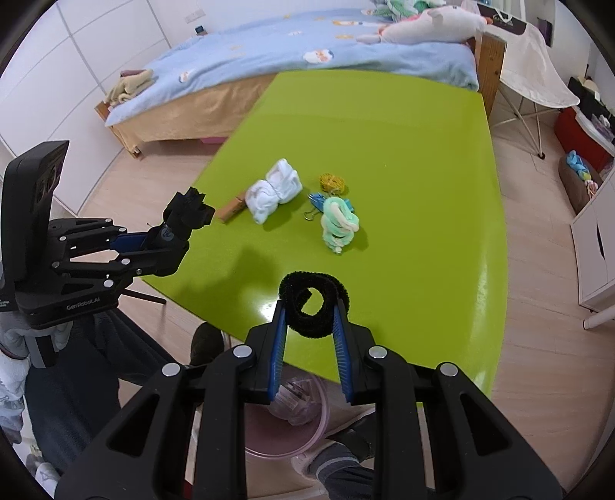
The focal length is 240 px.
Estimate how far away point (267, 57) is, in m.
0.51
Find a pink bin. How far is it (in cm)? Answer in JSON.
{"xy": [300, 419], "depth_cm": 44.6}
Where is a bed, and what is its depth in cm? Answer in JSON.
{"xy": [269, 58], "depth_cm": 50.9}
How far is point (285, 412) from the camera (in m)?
0.45
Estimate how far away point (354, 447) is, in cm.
34.0
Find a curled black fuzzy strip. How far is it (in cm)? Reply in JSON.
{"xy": [313, 321], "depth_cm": 12.6}
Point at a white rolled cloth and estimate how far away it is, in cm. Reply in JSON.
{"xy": [273, 189], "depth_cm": 24.9}
